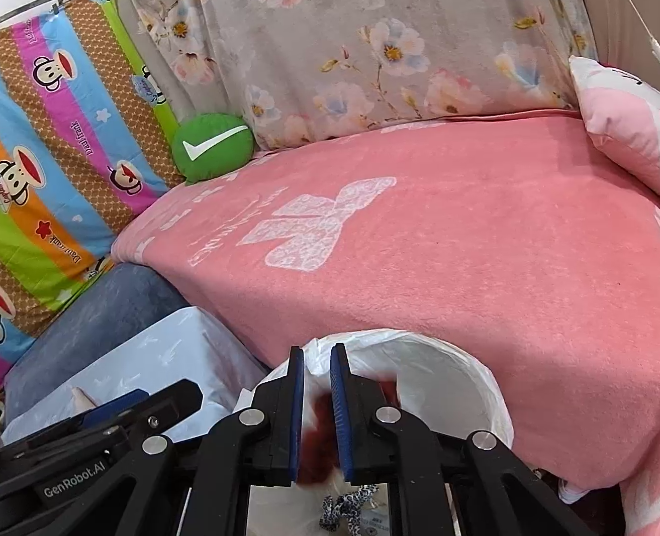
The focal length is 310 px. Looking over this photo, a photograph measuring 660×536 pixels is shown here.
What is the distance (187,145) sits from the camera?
111.4cm

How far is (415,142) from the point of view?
65.8 cm

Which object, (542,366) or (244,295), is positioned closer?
(542,366)

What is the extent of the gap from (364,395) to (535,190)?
421 millimetres

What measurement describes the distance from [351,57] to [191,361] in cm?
84.9

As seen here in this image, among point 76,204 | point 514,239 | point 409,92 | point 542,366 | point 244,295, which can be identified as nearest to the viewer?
point 542,366

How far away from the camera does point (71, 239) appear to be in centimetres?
81.5

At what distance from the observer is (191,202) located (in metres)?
0.930

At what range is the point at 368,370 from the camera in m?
0.333

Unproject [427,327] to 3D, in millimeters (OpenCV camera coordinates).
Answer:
(93, 55, 282)

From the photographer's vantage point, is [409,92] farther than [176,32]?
No

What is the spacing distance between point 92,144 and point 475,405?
1.290m

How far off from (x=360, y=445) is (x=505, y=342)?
0.218m

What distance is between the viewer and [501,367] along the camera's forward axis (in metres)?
0.237

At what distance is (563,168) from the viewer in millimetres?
375

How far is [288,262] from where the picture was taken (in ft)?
1.401

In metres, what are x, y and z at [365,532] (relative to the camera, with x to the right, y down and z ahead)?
(0.045, 0.296, 0.255)

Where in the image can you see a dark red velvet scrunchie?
[320, 439]
